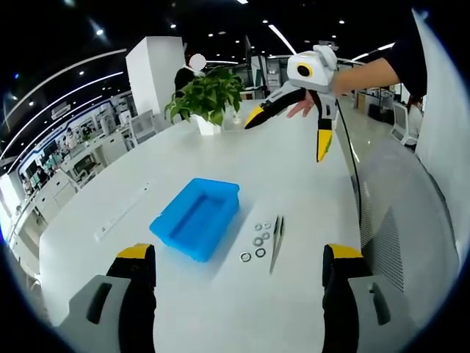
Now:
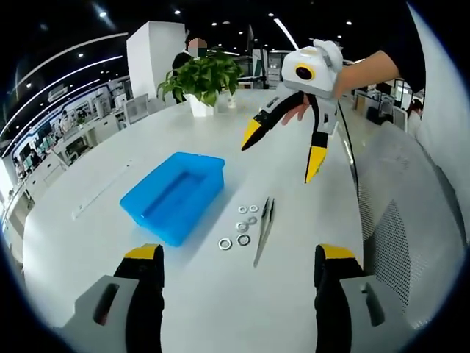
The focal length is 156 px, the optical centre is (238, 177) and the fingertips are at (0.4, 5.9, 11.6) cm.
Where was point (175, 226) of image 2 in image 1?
[202, 245]
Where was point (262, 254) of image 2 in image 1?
[276, 264]
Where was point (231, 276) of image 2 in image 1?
[251, 283]
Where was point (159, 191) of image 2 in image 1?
[182, 214]
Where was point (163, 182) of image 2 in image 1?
[185, 205]
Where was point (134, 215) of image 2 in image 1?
[162, 237]
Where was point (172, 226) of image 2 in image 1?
[199, 245]
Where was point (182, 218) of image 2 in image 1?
[208, 240]
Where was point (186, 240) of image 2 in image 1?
[212, 257]
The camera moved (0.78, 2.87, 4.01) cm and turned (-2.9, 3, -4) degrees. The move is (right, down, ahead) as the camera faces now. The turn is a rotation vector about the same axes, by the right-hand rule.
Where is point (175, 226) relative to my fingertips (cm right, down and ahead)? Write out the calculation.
In image 1: (202, 245)
Lens distortion: too large to triangulate
Estimated depth ≈ 17.9 cm
Right of the camera ≈ -7.9 cm
Down from the camera ≈ 6.2 cm
Offset = (right, down, depth) - fingertips = (-7.9, 6.2, 17.9) - (0.4, 5.9, 11.6) = (-8.3, 0.3, 6.3) cm
Between the fingers? no
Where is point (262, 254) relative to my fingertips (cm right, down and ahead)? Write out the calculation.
In image 1: (276, 264)
Lens distortion: too large to triangulate
Estimated depth ≈ 18.3 cm
Right of the camera ≈ 3.2 cm
Down from the camera ≈ 10.1 cm
Offset = (right, down, depth) - fingertips = (3.2, 10.1, 18.3) - (0.4, 5.9, 11.6) = (2.8, 4.2, 6.7) cm
Between the fingers? no
